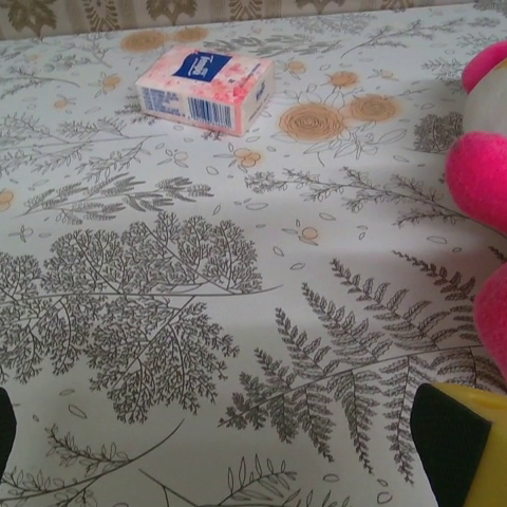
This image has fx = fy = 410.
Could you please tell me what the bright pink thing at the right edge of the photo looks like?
It looks like part of a fuzzy, bright pink plush toy.
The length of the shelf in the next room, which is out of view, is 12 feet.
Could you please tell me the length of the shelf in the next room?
The shelf in the next room is 12 feet long.
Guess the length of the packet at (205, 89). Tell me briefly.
My estimate is 3.2 inches.
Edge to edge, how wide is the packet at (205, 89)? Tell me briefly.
Around 2.0 inches, I'd say.
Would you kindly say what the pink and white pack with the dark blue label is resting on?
A white surface with plant drawings
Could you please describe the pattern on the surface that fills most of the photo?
Dark fern and leaf drawings with tan flowers
